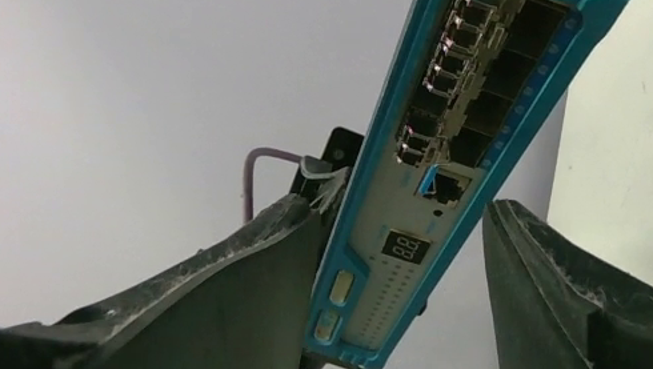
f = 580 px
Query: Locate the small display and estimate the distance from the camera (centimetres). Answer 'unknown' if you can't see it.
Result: (405, 244), 21 cm
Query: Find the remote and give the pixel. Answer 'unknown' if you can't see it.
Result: unknown
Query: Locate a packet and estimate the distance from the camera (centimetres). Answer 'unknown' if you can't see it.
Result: unknown
